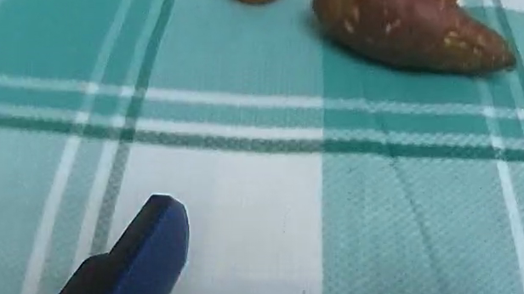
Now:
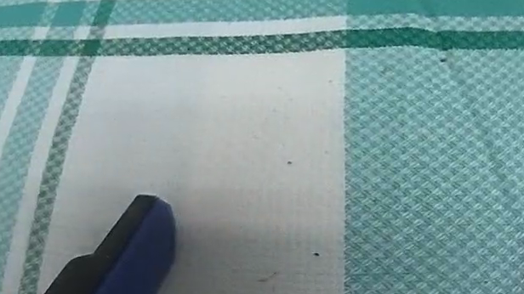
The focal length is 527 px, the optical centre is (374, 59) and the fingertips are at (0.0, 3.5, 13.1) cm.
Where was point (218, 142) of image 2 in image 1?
[227, 214]
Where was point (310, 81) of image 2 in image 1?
[296, 175]
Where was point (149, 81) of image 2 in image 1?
[175, 167]
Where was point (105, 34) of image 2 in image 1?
[138, 125]
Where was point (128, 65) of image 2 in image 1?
[158, 153]
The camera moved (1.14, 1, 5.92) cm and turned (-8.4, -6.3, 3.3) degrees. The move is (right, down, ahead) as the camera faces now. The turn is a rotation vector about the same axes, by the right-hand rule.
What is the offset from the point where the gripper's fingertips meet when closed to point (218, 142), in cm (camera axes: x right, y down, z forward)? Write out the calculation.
Same point in image 1: (227, 214)
Lens distortion: large, but it mostly cancels out here
Without the rotation = (227, 214) rotated by (8.4, 6.3, -3.3) degrees = (298, 136)
Shift in x = 298 - 218 = 80 px
Pixels from centre = 298 - 374 = -76 px
Depth = (focal length * move right - pixels from centre * move ahead) / shift = (527 * 1.14 - (-76) * 5.92) / 80 = (600.78 - (-449.92)) / 80 = 1050.7 / 80 = 13.1 cm
Right of the camera = (x - centre x) * depth / focal length = (218 - 374) * 13.1 / 527 = -3.9 cm
Down from the camera = (y - centre y) * depth / focal length = (142 - 59) * 13.1 / 527 = 2.1 cm
Offset = (right, down, depth) - fingertips = (-3.9, 2.1, 13.1) - (0.0, 3.5, 13.1) = (-3.9, -1.4, 0.0) cm
Would closing now pinch that exact spot? maybe
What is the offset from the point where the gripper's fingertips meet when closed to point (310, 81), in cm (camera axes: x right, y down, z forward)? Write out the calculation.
Same point in image 1: (296, 175)
Lens distortion: small
Without the rotation = (296, 175) rotated by (8.4, 6.3, -3.3) degrees = (360, 98)
Shift in x = 360 - 310 = 50 px
Pixels from centre = 360 - 374 = -14 px
Depth = (focal length * move right - pixels from centre * move ahead) / shift = (527 * 1.14 - (-14) * 5.92) / 50 = (600.78 - (-82.88)) / 50 = 683.66 / 50 = 13.7 cm
Right of the camera = (x - centre x) * depth / focal length = (310 - 374) * 13.7 / 527 = -1.7 cm
Down from the camera = (y - centre y) * depth / focal length = (81 - 59) * 13.7 / 527 = 0.6 cm
Offset = (right, down, depth) - fingertips = (-1.7, 0.6, 13.7) - (0.0, 3.5, 13.1) = (-1.7, -2.9, 0.6) cm
Would closing now pinch that exact spot? no
